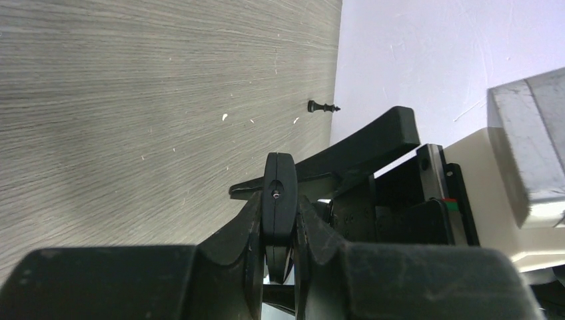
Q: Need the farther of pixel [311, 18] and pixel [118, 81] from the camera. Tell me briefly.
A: Pixel [311, 18], by depth.
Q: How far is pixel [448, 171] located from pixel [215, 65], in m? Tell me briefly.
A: ~0.240m
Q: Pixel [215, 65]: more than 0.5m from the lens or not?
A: No
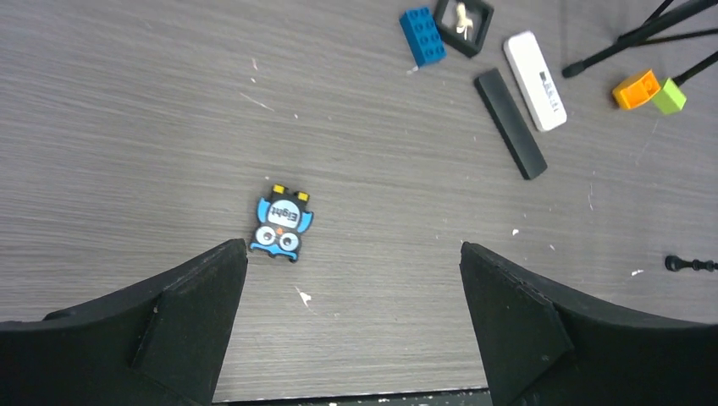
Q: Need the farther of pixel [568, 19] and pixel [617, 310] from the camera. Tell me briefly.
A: Pixel [568, 19], by depth.
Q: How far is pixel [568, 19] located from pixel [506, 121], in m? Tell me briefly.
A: ~0.217m
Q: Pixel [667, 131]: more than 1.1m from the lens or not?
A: No
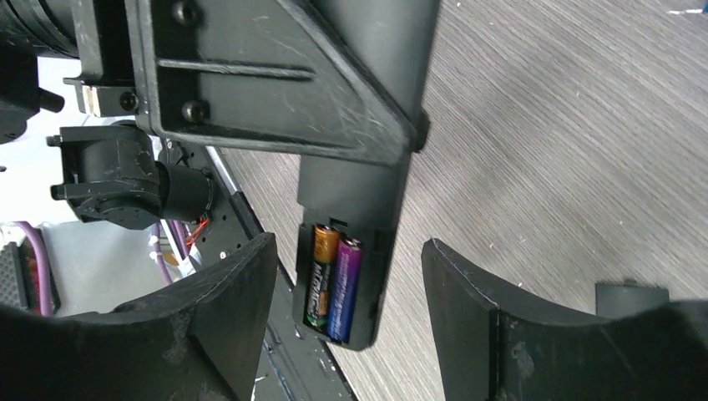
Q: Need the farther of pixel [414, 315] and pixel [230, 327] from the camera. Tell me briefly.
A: Pixel [414, 315], by depth.
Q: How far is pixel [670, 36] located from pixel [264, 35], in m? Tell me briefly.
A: ~0.280m
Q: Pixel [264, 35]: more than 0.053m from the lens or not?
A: Yes
